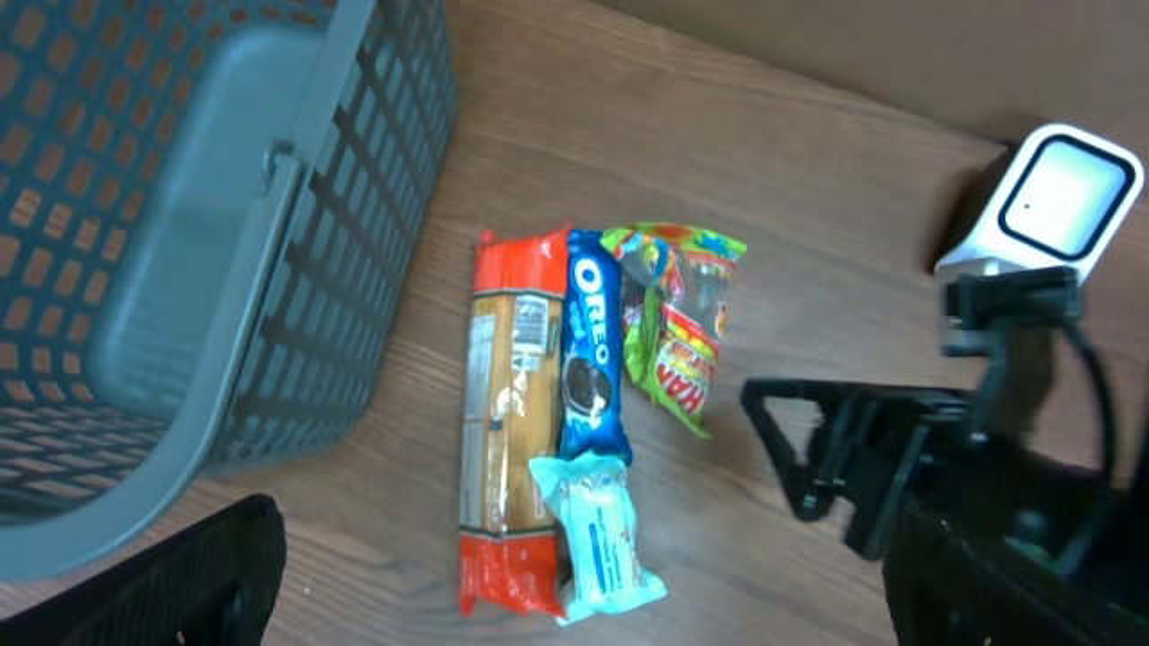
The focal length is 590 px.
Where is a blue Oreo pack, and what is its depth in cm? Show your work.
Position in the image: (593, 307)
Endpoints: (595, 452), (601, 244)
Span in the image = sqrt((601 - 595)^2 + (452 - 244)^2) = 208 px
Actual span: about 16.7 cm
Distance from the camera = focal length * actual span / span in the image = 590 * 16.7 / 208 = 47.4 cm
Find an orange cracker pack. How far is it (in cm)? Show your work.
Position in the image: (508, 549)
Endpoints: (511, 608), (515, 240)
Span in the image = sqrt((515 - 511)^2 + (608 - 240)^2) = 368 px
Actual span: about 27.3 cm
Distance from the camera = focal length * actual span / span in the image = 590 * 27.3 / 368 = 43.8 cm
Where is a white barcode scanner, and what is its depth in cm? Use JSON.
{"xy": [1060, 189], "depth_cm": 44.3}
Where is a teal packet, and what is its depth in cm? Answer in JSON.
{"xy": [613, 585], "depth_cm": 41.5}
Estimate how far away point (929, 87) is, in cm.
51.4
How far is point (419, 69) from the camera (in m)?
0.375
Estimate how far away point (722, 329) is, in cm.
49.9
